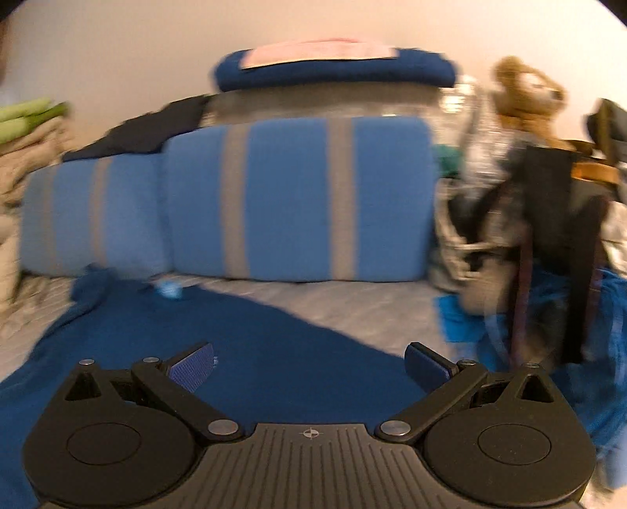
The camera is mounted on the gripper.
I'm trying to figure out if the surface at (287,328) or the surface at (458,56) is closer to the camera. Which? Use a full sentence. Depth-wise, of the surface at (287,328) and the surface at (458,56), the nearer is the surface at (287,328).
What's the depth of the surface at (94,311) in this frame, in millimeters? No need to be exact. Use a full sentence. The z-distance from the camera to the surface at (94,311) is 489 millimetres.
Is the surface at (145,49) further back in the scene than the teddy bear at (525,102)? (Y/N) Y.
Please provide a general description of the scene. A black two-fingered gripper is in the foreground, facing a slightly blurred seating area with a dark blue cloth spread over it. Behind the cloth are large cushions, with folded fabrics resting on and around them. To the right is a cluttered pile of bags, straps and fabric, with a brown stuffed toy near the top.
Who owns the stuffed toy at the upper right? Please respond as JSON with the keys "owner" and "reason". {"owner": null, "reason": "The photo does not show who owns the stuffed toy."}
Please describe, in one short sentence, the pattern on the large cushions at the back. The cushions are blue with vertical grey-beige stripes.
